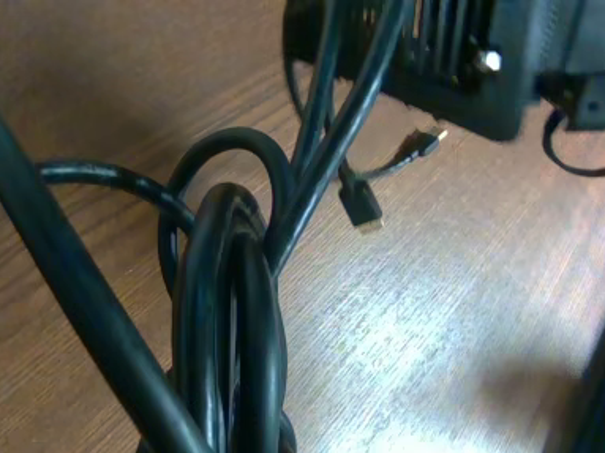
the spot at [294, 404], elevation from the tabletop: 0 cm.
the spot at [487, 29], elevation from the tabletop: 17 cm.
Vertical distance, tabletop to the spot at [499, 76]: 17 cm.
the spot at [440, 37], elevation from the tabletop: 16 cm.
